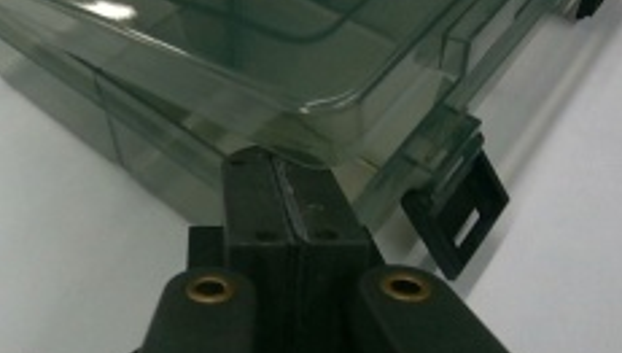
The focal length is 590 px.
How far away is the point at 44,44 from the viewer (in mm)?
133

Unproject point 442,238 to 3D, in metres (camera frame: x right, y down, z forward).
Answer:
(0.028, 0.013, 0.132)

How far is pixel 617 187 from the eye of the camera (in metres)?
0.17

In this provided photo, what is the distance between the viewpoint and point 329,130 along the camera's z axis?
88mm

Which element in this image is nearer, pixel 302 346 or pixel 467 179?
pixel 302 346

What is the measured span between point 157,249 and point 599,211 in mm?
115

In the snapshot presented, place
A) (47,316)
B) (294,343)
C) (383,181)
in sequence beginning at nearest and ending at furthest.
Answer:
(294,343) < (383,181) < (47,316)

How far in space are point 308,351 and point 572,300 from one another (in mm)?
93

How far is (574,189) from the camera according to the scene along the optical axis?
169 millimetres

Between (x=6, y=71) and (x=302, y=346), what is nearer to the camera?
(x=302, y=346)

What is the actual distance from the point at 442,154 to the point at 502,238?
4.0 cm

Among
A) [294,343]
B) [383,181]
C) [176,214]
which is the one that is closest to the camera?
[294,343]

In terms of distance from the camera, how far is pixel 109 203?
0.495ft

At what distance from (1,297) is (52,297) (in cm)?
1.2

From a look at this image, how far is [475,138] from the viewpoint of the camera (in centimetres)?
13.8

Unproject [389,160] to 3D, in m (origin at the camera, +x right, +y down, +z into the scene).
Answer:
(0.013, -0.003, 0.100)

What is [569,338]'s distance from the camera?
143 millimetres

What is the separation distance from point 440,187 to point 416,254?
2.4 cm

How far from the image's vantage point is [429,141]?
0.12 m

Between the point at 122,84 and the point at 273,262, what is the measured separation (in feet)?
0.23

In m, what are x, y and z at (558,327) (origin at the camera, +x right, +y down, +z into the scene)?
(0.056, 0.034, 0.144)

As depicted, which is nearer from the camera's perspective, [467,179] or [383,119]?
[383,119]

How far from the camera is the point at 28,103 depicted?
0.17 metres
